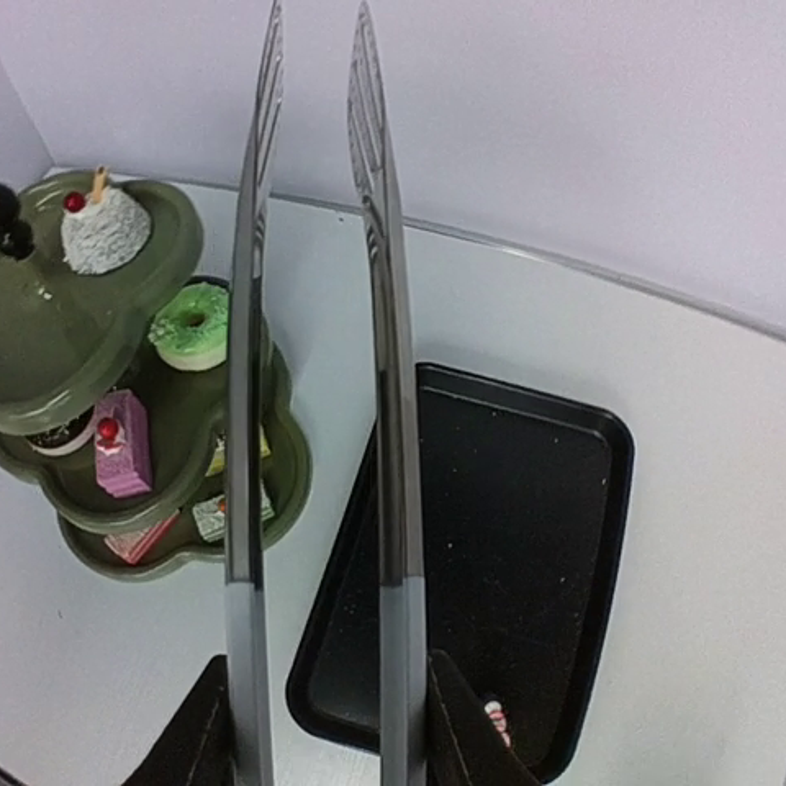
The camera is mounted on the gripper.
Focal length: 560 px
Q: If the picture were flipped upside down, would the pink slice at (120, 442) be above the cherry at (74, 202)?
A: Yes.
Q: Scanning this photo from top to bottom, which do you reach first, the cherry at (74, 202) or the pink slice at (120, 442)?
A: The cherry.
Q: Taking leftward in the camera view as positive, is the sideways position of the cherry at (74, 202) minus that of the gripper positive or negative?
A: Positive.
